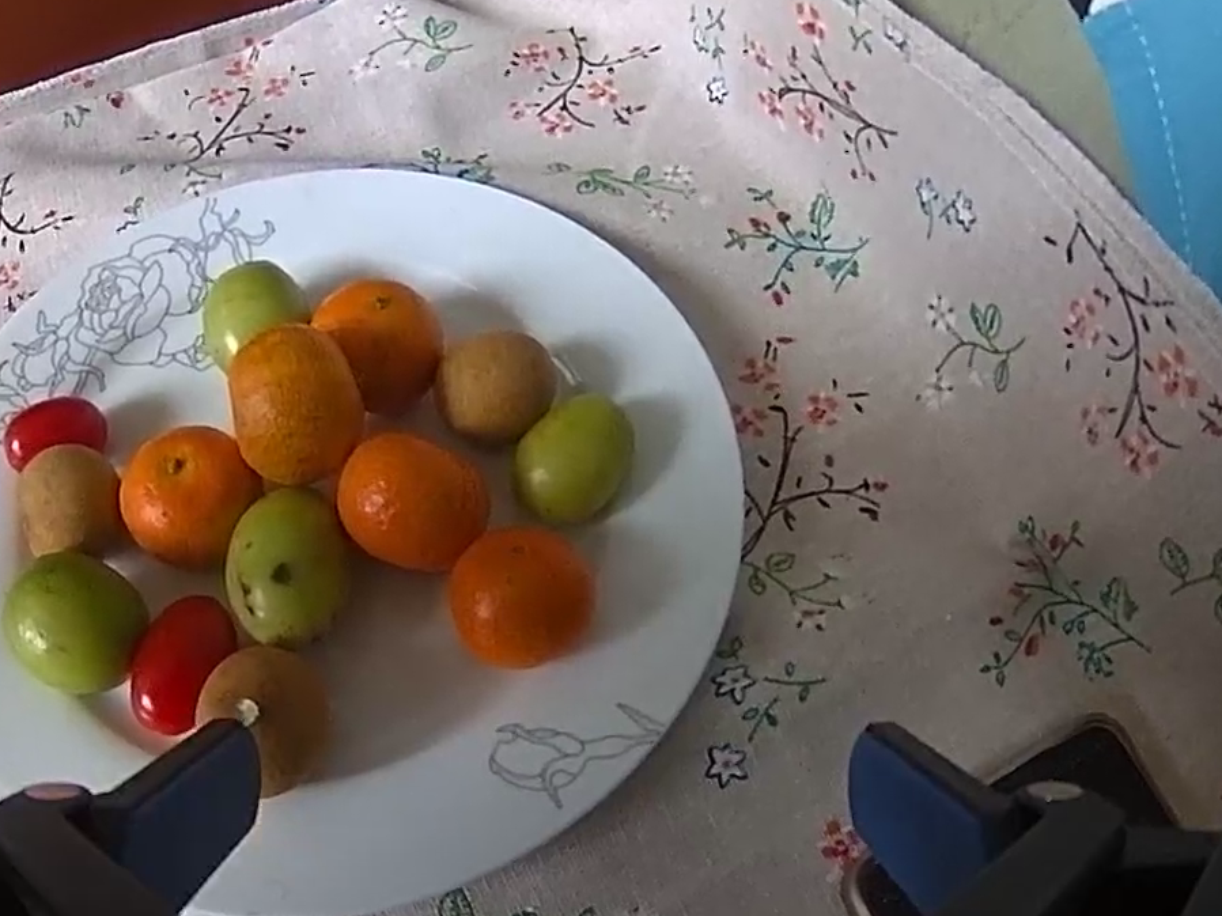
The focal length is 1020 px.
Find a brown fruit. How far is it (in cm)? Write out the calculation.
Position in the image: (268, 689)
Edges: (225, 658), (317, 764)
Apparent size = √((317 - 225)² + (764 - 658)²) = 140 px
Actual size ≈ 2.7 cm
Distance = focal length × actual size / apparent size = 1020 × 2.7 / 140 = 19.7 cm
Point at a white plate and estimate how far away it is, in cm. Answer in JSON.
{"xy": [465, 763], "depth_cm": 19.8}
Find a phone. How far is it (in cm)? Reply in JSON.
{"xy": [1092, 757], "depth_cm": 19.7}
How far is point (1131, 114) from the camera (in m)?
0.162
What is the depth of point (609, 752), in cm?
19.6
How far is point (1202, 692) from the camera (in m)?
0.197
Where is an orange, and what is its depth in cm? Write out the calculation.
Position in the image: (517, 591)
Edges: (449, 597), (593, 597)
Apparent size = 593 - 449 = 144 px
Actual size ≈ 2.9 cm
Distance = focal length × actual size / apparent size = 1020 × 2.9 / 144 = 20.5 cm
